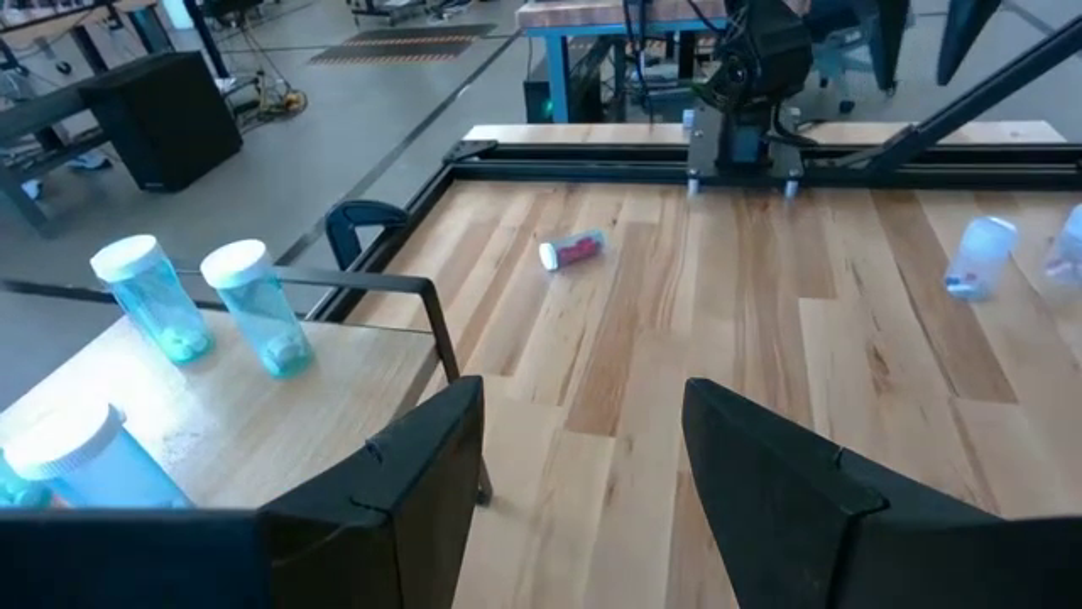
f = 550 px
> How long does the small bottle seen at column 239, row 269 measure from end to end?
Around 6.6 cm
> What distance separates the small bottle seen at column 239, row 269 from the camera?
Around 22.5 cm
